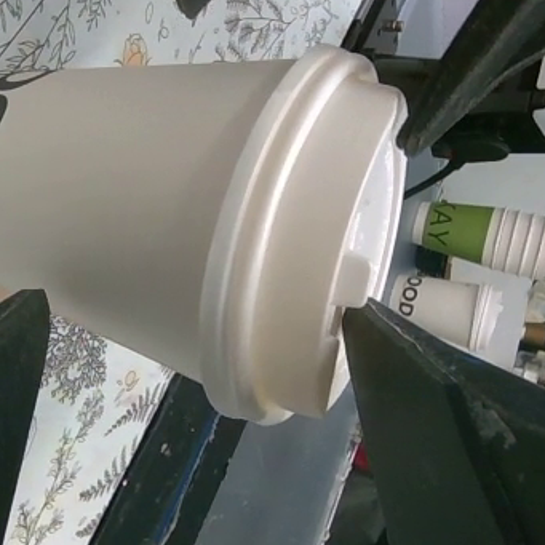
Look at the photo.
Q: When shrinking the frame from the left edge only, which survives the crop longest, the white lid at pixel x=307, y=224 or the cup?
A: The white lid.
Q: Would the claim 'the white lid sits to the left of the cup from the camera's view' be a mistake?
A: Yes.
